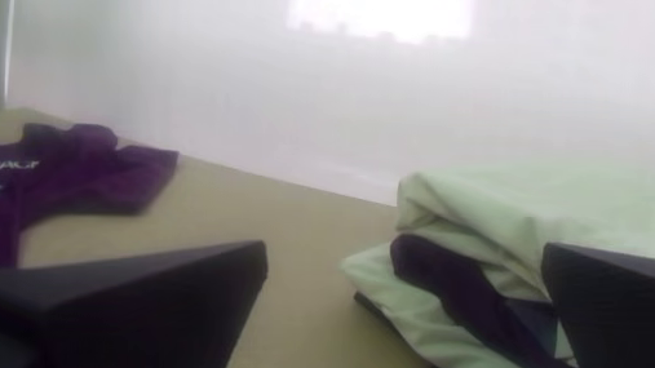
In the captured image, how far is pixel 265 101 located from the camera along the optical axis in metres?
0.729

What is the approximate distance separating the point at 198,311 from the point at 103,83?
95.1 centimetres

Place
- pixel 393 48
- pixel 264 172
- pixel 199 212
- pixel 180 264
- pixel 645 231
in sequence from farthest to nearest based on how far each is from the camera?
pixel 264 172, pixel 393 48, pixel 199 212, pixel 645 231, pixel 180 264

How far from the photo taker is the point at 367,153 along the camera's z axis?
0.682m

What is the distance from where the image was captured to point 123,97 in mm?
855

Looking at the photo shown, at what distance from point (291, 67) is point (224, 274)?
25.29 inches

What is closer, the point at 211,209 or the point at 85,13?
the point at 211,209

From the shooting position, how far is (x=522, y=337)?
0.776 ft

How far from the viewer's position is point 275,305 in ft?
1.122

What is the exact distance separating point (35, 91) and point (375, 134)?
3.092ft

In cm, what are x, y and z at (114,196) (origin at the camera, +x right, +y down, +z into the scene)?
(-23.6, 1.9, 44.9)

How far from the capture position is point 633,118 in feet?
1.721

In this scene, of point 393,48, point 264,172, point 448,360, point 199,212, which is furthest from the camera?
point 264,172

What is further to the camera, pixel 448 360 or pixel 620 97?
pixel 620 97

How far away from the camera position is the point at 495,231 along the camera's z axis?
23.5 centimetres

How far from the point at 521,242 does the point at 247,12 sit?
2.060ft

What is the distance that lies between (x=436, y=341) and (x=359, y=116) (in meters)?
0.456

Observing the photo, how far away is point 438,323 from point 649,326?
0.230 metres

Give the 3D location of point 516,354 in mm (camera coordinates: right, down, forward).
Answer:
(109, 106, 237)

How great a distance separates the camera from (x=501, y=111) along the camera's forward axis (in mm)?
594

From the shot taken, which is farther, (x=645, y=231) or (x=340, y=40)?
(x=340, y=40)

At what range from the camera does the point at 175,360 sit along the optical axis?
7.1cm

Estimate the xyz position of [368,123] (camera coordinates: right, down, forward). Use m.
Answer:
(0.062, -0.092, 0.670)
